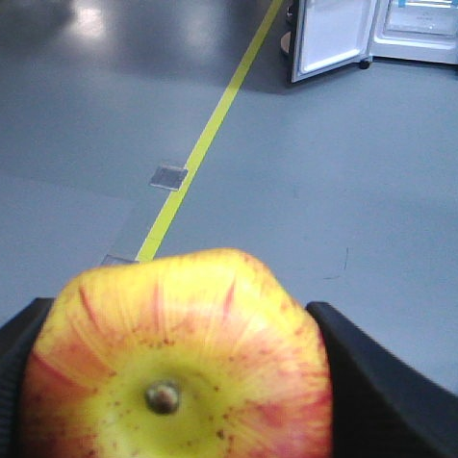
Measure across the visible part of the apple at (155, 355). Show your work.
Actual size ≈ 6.1 cm
Edges: (29, 355), (325, 355)
Size in the image = 325 - 29 = 296 px
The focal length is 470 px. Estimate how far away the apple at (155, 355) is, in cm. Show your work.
Distance = focal length * actual size / size in the image = 470 * 6.1 / 296 = 9.7 cm
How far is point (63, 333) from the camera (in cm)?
9.8
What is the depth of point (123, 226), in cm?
162.5
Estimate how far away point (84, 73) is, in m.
2.325
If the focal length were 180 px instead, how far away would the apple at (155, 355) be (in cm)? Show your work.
Distance = focal length * actual size / size in the image = 180 * 6.1 / 296 = 3.7 cm
